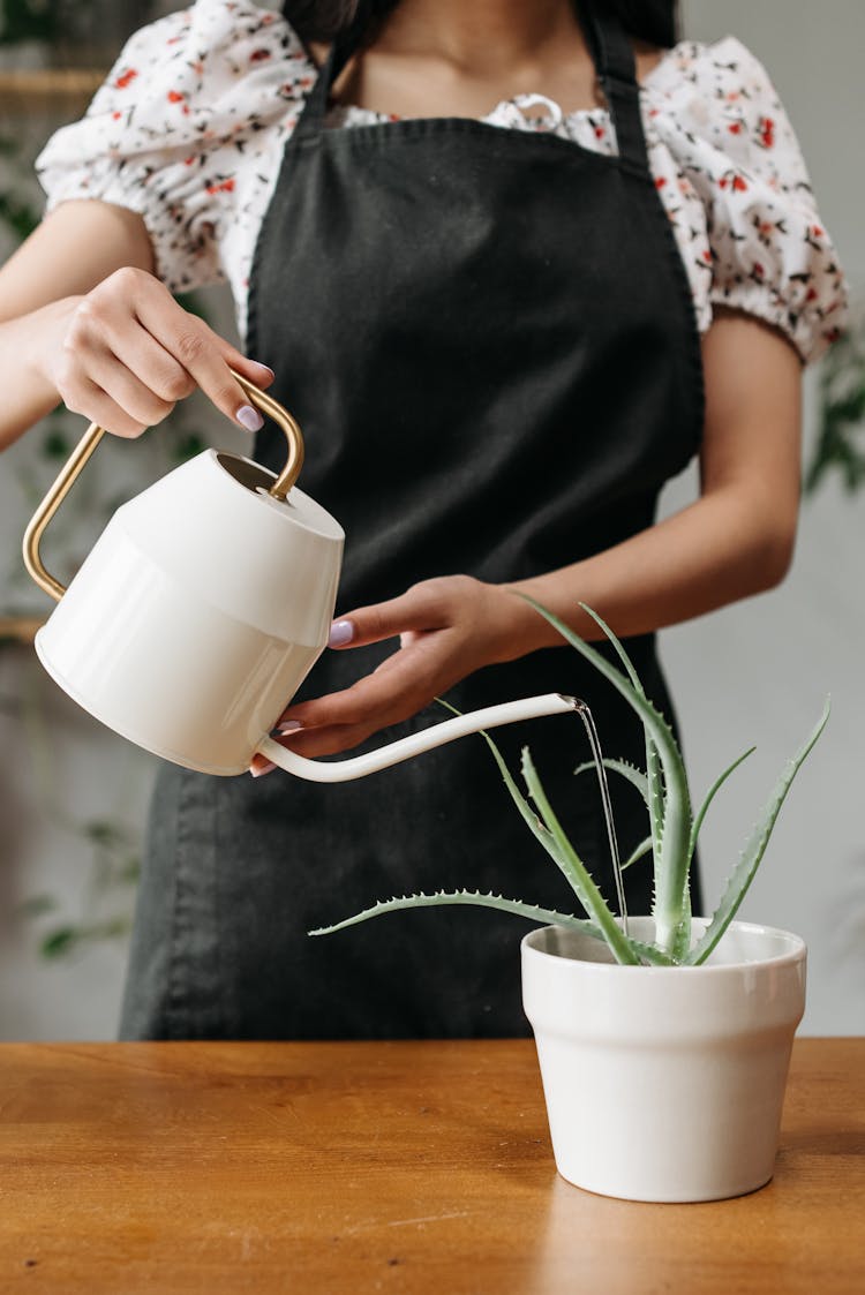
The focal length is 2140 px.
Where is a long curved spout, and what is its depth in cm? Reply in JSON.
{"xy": [418, 739], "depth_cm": 104.0}
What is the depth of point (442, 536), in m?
1.544
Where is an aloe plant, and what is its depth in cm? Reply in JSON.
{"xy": [660, 840], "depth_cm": 106.9}
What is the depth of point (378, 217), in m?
1.578
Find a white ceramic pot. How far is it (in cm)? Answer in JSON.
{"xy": [664, 1060], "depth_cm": 99.7}
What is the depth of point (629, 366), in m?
1.591
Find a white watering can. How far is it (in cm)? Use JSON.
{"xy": [211, 614], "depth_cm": 104.3}
